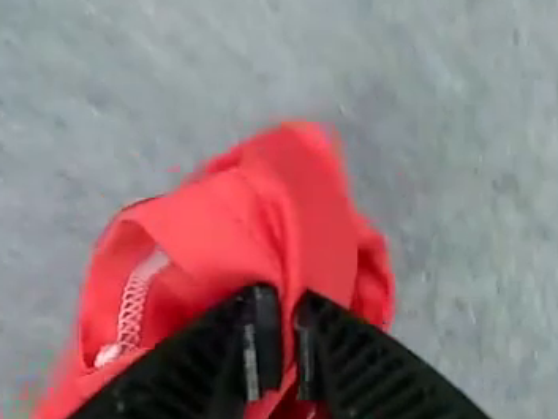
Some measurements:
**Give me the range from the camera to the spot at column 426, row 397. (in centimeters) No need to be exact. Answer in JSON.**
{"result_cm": 10}

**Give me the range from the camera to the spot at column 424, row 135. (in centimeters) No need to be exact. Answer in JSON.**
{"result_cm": 32}

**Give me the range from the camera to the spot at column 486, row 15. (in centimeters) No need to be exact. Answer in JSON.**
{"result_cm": 34}

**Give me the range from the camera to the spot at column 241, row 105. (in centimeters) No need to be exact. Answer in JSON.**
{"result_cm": 29}

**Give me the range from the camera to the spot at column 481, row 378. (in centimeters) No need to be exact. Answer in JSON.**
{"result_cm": 31}

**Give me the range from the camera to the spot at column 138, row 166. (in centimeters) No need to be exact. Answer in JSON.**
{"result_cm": 27}

